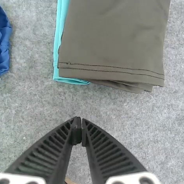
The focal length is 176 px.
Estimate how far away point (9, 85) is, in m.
0.243
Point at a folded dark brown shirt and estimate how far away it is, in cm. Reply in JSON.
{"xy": [113, 35], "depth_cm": 24.0}
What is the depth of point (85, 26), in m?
0.232
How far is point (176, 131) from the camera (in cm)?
30.2
